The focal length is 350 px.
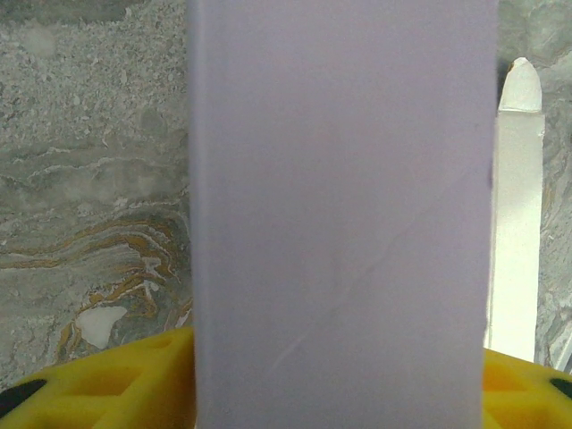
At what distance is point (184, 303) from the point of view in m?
0.174

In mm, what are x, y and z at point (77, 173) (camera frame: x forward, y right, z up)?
(156, -96, 19)

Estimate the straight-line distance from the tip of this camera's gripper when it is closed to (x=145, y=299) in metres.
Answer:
0.104

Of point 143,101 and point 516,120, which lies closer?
point 143,101

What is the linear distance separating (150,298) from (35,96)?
103 millimetres

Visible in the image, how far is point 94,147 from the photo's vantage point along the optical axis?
0.518 ft

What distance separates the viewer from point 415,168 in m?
0.049

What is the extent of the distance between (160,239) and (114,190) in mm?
31

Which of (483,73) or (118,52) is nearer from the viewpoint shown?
(483,73)

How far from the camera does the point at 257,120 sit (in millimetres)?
50

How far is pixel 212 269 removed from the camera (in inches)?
2.01

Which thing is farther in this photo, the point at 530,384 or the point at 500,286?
the point at 500,286

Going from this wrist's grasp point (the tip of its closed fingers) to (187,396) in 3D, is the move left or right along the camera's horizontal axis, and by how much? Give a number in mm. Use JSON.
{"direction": "left", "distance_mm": 25}

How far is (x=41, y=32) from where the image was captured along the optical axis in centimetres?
14.9

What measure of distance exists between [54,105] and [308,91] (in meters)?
0.151

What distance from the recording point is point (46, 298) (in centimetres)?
15.6

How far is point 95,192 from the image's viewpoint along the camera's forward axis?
159 millimetres

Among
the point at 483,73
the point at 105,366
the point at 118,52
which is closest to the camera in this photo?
the point at 483,73

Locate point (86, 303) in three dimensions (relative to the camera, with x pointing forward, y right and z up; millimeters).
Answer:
(161, -94, -41)

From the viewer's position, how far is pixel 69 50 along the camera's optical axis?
152 mm

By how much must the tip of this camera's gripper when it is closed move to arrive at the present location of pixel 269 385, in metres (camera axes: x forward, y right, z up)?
(-0.042, -0.004, 0.010)

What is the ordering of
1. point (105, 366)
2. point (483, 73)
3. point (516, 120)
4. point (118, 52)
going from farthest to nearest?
point (516, 120)
point (118, 52)
point (105, 366)
point (483, 73)

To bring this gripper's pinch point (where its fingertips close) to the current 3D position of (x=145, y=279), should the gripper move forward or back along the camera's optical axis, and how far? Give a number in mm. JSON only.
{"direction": "forward", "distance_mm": 75}

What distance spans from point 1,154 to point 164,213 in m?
0.071

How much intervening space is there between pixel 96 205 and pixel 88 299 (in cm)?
4.4

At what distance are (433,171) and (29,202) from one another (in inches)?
6.64

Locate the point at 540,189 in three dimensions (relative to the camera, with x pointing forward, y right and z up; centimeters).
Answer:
(24.2, 17.4, 1.8)
